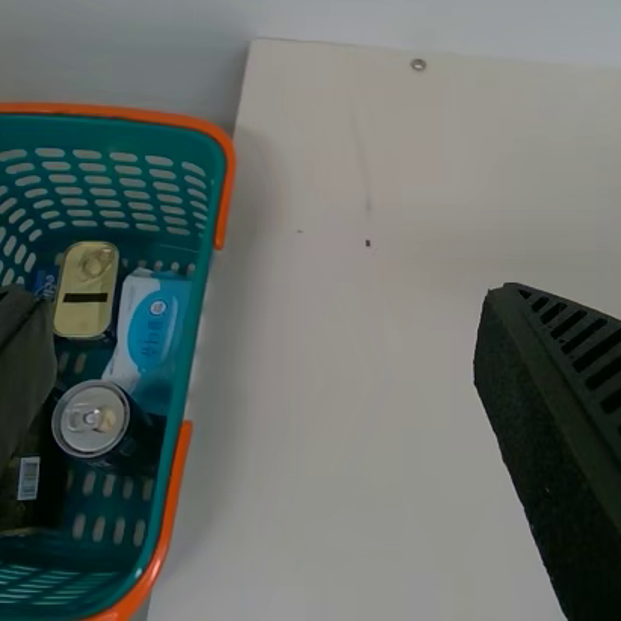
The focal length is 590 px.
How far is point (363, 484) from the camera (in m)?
0.41
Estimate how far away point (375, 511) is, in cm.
40.4
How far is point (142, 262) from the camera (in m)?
0.64
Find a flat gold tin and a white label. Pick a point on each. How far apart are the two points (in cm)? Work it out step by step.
Flat gold tin: at (88, 284), depth ≈ 57.3 cm
White label: at (30, 478), depth ≈ 47.5 cm
Offset across the image ≈ 15.2 cm
Depth offset = 57.3 − 47.5 = 9.8 cm
Distance = √(offset across the image² + depth offset²) = √(15.2² + 9.8²) = 18.1 cm
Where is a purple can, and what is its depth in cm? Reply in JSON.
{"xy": [91, 417], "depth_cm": 41.4}
